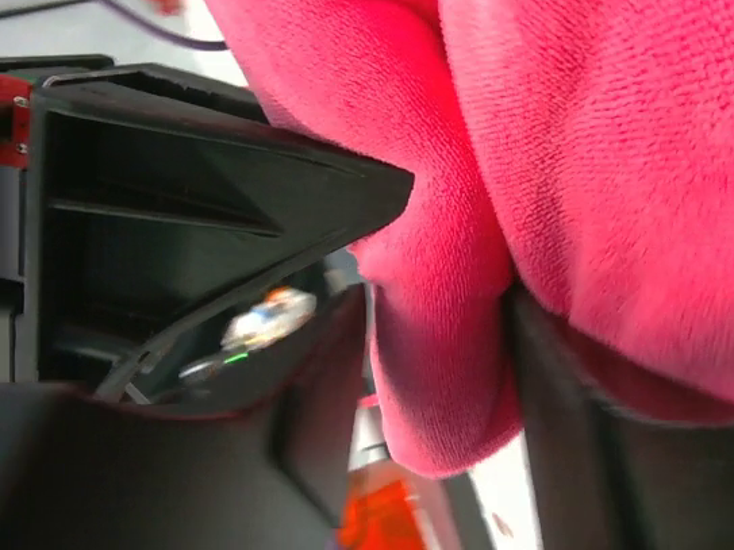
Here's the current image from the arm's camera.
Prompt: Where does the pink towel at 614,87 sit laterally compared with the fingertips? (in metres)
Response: That's 0.028m right.

